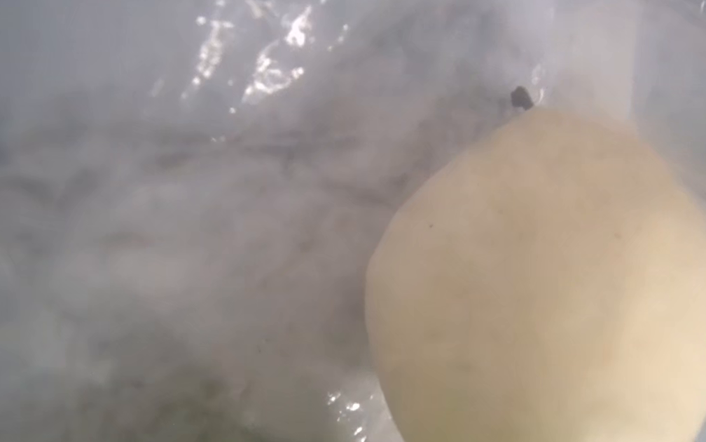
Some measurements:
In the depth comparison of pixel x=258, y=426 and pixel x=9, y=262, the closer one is pixel x=9, y=262.
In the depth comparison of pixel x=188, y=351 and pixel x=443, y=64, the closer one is pixel x=188, y=351.
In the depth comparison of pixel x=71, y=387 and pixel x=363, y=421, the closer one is pixel x=71, y=387.
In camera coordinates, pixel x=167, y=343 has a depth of 97 millimeters.
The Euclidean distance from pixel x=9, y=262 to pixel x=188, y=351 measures 36 millimeters.
